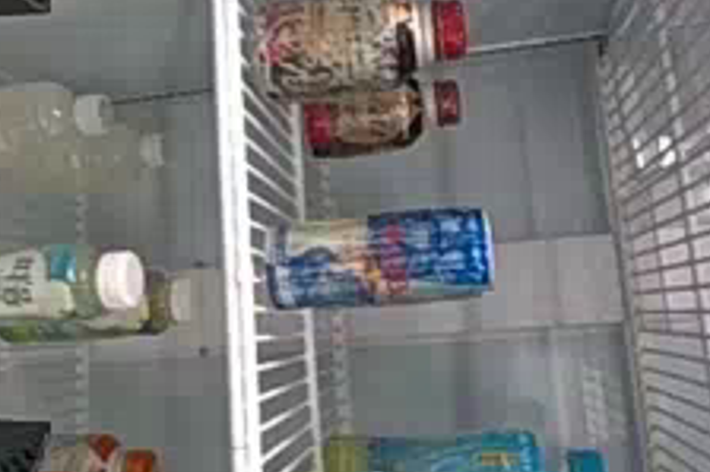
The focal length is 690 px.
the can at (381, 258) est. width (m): 0.050
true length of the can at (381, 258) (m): 0.132
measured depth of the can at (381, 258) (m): 0.397
